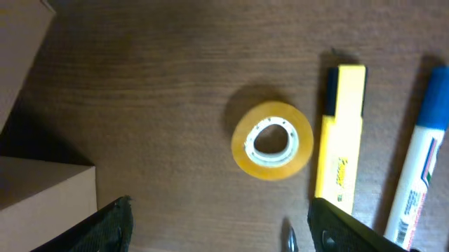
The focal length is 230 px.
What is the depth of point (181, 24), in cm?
17.3
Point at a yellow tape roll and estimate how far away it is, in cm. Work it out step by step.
Position in the image: (271, 166)
Edge pixels: (244, 170), (301, 113)
Apparent span = sqrt((301 - 244)**2 + (170 - 113)**2) = 81 px
Actual span ~ 5.7 cm
Distance = focal length * actual span / apparent span = 230 * 5.7 / 81 = 16.2 cm
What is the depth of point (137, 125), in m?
0.193
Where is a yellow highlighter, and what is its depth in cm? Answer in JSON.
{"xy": [342, 117], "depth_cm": 15.1}
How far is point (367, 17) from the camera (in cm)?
15.3
